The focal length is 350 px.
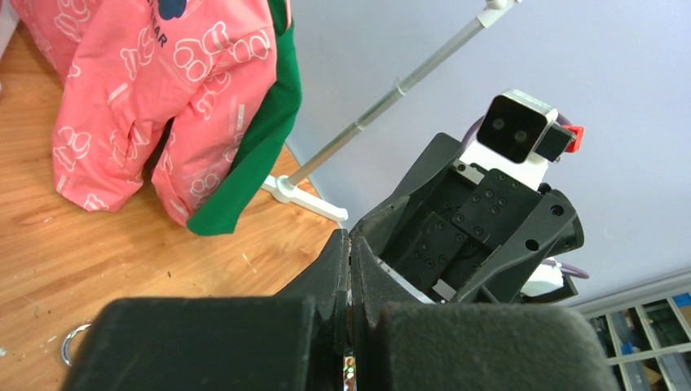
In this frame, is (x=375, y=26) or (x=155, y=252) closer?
(x=155, y=252)

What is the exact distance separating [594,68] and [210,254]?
75.1 cm

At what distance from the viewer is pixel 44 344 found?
393 mm

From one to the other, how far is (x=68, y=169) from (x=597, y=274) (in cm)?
93.4

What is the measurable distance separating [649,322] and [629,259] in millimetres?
5205

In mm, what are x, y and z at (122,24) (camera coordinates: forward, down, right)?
(355, -179, -234)

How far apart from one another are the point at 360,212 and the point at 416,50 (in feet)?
1.36

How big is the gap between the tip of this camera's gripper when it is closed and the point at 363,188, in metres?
0.76

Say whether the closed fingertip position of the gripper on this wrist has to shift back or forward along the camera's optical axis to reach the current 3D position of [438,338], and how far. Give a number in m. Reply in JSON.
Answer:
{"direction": "back", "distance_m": 0.117}

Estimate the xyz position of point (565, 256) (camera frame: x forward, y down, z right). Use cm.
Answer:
(74.2, 12.2, 45.4)

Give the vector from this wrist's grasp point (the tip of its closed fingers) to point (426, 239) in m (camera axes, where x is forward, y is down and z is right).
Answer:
(0.093, 0.009, 0.052)

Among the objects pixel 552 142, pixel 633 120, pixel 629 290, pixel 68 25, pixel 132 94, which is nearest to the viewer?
pixel 552 142

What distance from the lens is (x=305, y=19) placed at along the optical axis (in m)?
0.84

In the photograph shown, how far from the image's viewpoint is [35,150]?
478mm

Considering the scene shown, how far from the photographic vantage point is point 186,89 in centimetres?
35.9

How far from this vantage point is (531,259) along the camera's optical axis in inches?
8.28

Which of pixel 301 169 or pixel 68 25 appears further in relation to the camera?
pixel 301 169

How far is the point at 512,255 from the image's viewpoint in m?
0.19

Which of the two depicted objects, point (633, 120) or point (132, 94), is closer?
point (132, 94)

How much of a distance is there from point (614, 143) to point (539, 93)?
0.534 ft

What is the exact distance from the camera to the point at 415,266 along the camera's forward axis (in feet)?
0.78

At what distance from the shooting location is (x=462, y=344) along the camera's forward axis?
0.03 m

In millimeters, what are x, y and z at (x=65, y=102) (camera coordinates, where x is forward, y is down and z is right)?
(395, -110, -326)

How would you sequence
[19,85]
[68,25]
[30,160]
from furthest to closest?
[19,85] → [30,160] → [68,25]

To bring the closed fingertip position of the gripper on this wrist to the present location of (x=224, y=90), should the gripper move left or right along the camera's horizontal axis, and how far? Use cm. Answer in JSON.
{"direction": "left", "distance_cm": 13.3}

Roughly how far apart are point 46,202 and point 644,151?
3.114ft

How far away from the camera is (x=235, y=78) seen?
36.2 cm
